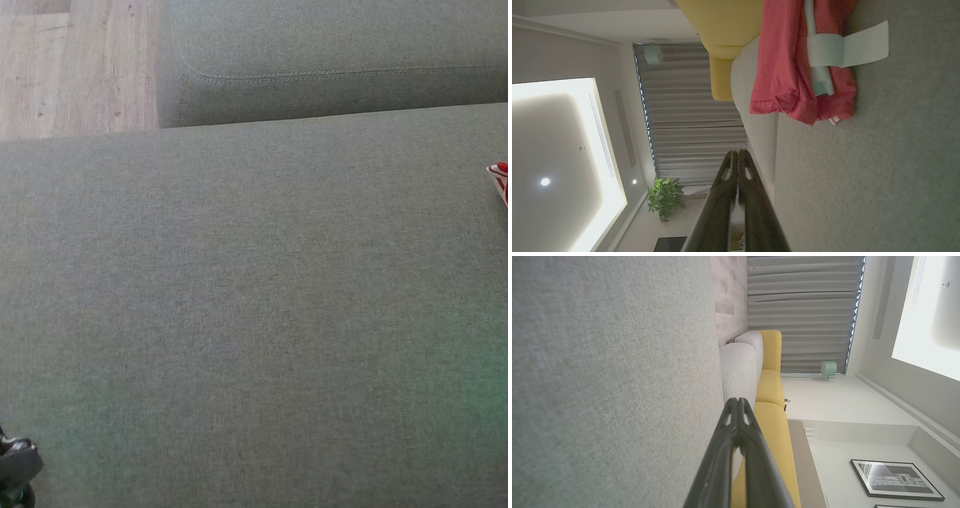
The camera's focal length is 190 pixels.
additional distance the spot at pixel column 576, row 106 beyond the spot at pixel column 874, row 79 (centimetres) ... 233
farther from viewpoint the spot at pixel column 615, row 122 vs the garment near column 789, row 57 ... spot at pixel column 615, row 122
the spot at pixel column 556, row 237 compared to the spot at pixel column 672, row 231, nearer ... spot at pixel column 556, row 237
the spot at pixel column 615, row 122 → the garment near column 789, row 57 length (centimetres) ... 372
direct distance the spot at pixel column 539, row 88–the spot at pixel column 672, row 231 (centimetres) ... 259
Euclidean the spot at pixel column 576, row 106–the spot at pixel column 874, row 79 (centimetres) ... 323
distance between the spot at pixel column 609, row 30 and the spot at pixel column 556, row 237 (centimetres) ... 252
